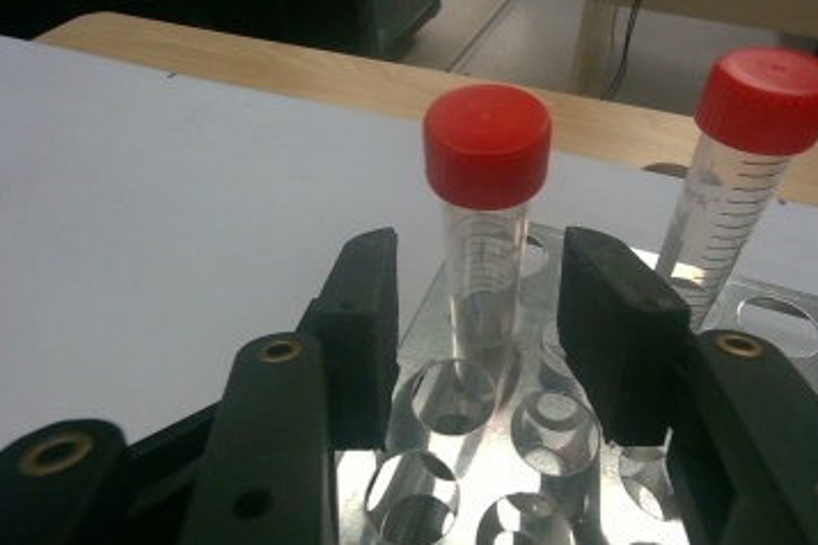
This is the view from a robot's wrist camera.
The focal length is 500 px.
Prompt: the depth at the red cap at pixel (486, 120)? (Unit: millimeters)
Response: 80 mm

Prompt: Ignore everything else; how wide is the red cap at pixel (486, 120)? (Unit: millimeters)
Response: 20 mm

